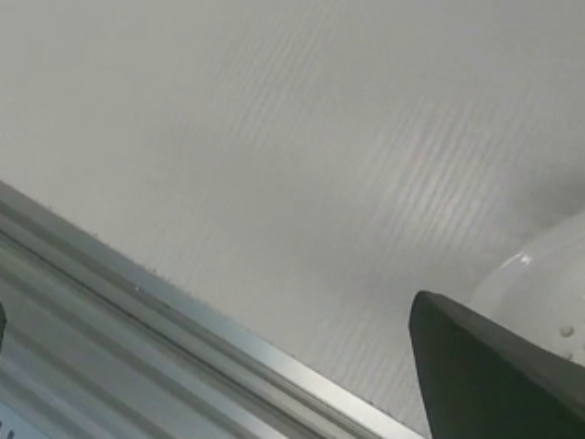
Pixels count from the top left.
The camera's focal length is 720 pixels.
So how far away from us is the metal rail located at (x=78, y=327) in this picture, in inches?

17.4 inches.

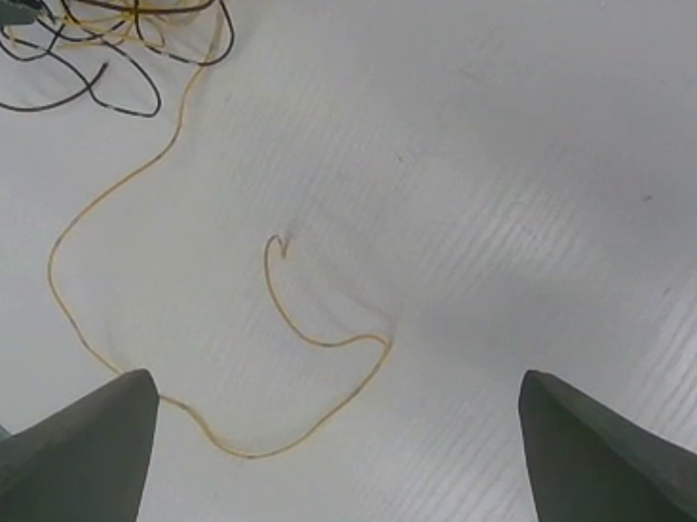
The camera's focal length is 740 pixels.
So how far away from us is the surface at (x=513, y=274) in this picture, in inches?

12.6 inches.

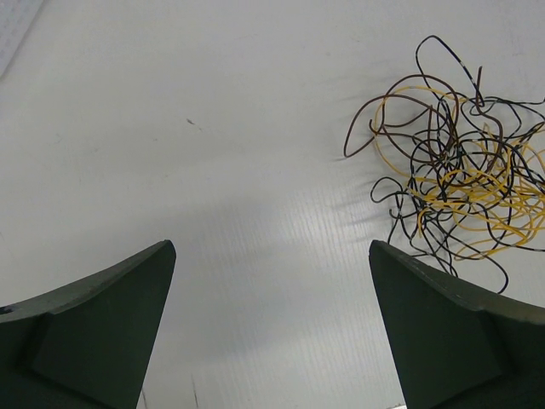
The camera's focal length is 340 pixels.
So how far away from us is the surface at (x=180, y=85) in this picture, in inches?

11.6 inches.

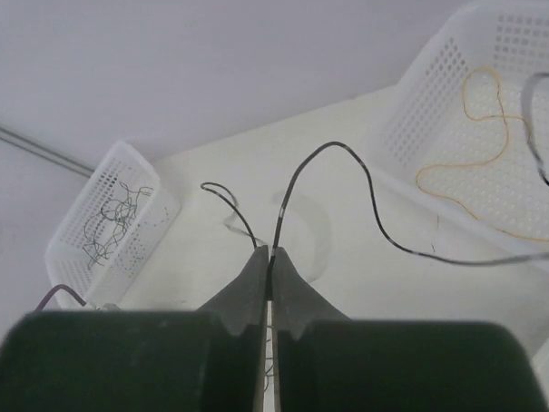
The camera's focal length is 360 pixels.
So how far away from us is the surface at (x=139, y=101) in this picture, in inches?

27.5 inches.

